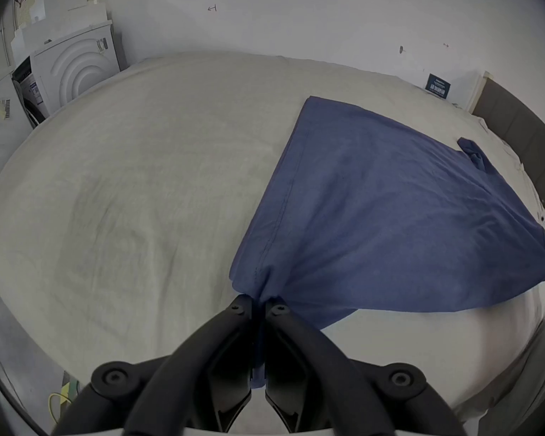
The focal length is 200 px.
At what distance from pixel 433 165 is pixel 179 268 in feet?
1.362

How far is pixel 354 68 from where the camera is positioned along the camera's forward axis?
74.6cm

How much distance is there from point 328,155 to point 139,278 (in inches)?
10.51

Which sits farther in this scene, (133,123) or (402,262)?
(133,123)

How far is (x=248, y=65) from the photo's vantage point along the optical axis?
0.561 meters

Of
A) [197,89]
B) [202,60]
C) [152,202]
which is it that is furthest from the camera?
[202,60]

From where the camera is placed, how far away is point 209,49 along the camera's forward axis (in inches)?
31.15

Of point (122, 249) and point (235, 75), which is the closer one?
point (122, 249)

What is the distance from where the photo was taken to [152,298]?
15.2 cm

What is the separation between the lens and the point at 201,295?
161mm

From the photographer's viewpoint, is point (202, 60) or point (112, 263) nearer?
point (112, 263)

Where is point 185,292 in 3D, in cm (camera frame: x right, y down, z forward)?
(-7.7, 6.7, 16.1)

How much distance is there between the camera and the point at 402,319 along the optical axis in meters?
0.163

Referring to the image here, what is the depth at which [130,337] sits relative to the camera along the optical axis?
0.423 ft

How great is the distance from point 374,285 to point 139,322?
0.219 metres

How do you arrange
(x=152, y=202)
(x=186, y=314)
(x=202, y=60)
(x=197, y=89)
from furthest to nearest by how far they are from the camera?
(x=202, y=60) → (x=197, y=89) → (x=152, y=202) → (x=186, y=314)

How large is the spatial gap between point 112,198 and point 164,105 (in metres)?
0.264

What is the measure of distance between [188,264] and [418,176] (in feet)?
1.108

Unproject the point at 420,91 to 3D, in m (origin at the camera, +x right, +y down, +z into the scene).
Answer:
(0.746, -0.607, 0.686)

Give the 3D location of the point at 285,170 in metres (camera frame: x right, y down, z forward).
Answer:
(0.017, -0.058, 0.240)

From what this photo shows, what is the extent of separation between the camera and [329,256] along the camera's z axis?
0.596 ft

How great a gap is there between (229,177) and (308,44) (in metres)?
0.986

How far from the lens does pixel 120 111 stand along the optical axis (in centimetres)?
34.1
